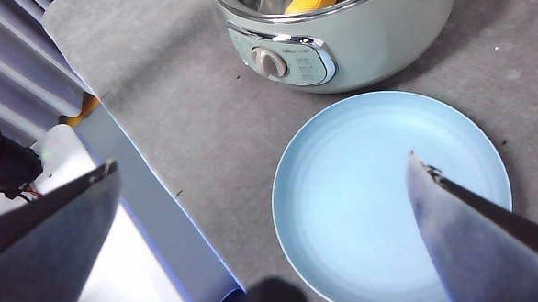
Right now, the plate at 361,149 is 29 cm from the gripper tips.
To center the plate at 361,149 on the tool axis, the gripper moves 9 cm to the right and 13 cm down.
